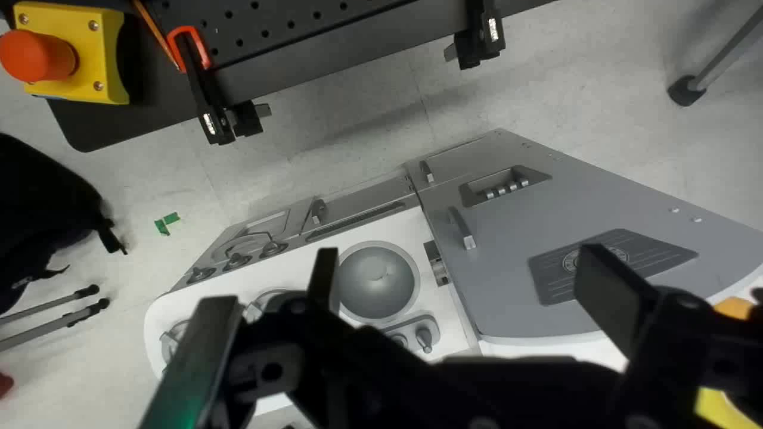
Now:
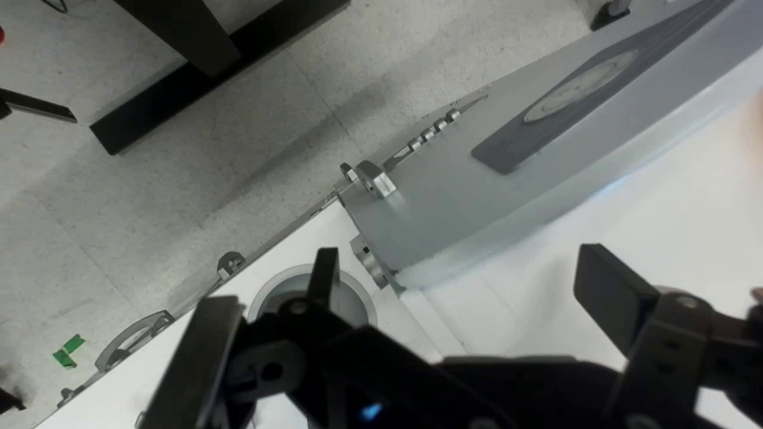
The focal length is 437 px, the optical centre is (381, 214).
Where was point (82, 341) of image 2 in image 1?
[178, 218]
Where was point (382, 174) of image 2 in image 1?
[470, 235]
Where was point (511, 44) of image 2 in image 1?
[592, 85]
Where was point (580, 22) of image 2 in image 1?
[660, 83]
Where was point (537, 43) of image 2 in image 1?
[615, 91]
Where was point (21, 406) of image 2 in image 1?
[125, 251]
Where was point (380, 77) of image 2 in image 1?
[471, 82]
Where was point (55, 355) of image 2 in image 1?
[155, 222]
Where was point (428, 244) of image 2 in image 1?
[495, 327]
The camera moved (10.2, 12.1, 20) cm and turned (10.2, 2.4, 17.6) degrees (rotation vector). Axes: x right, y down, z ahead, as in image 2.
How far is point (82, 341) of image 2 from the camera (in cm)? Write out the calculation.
In image 1: (178, 218)
Lens distortion: small
Corrected for the turn = (178, 218) rotated by (-10.2, -2.4, -17.6) degrees = (172, 364)
Disparity in x = 172 − 82 = 90 px
Pixels from centre = 172 − 381 = -209 px
Depth = (focal length × move right − pixels from centre × move ahead) / disparity = (437 × 10.2 − (-209) × 20) / 90 = (4457.4 − (-4180)) / 90 = 8637.4 / 90 = 96.0 cm
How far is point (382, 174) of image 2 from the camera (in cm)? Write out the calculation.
In image 1: (470, 235)
Lens distortion: small
Corrected for the turn = (470, 235) rotated by (-10.2, -2.4, -17.6) degrees = (467, 287)
Disparity in y = 287 − 174 = 113 px
Pixels from centre = 287 − 214 = 73 px
Depth = (focal length × move down − pixels from centre × move ahead) / disparity = (437 × 12.1 − 73 × 20) / 113 = (5287.7 − 1460) / 113 = 3827.7 / 113 = 33.9 cm
